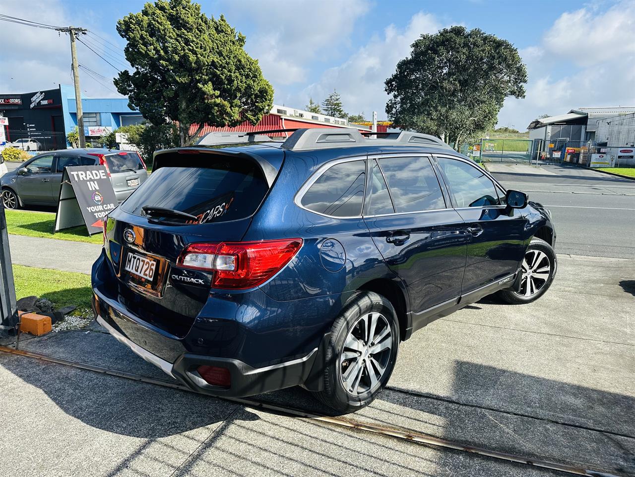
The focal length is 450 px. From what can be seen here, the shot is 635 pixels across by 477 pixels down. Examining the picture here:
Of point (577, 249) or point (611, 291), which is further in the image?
point (577, 249)

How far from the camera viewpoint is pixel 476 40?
34.4m

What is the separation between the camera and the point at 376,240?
3.01 metres

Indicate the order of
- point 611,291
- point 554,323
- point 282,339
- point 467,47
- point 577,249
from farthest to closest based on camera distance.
point 467,47 > point 577,249 > point 611,291 > point 554,323 > point 282,339

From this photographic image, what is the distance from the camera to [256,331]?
2.43 metres

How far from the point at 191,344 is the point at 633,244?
9150 mm

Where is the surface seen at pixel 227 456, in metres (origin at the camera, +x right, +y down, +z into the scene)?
(-0.52, 1.25, 2.61)

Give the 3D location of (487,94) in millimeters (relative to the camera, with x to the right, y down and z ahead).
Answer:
(13370, -11301, 35625)

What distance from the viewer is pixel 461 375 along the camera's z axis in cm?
355

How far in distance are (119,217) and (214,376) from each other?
139 centimetres

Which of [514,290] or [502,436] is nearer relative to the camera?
[502,436]

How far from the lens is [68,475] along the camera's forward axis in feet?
8.00

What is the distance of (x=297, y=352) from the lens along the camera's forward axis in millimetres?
2621

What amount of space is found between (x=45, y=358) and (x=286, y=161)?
8.98ft

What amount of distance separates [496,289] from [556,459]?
2070mm

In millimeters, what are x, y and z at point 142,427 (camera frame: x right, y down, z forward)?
(-1105, 1193, 2861)

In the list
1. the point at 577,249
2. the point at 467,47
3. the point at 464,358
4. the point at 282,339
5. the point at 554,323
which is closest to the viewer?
the point at 282,339

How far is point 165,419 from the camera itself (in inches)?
116

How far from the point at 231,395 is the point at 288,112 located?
40.8 m

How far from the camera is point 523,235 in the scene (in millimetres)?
4699

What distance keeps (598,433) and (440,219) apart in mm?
1758

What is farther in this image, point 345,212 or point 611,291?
point 611,291

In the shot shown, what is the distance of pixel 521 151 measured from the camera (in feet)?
172
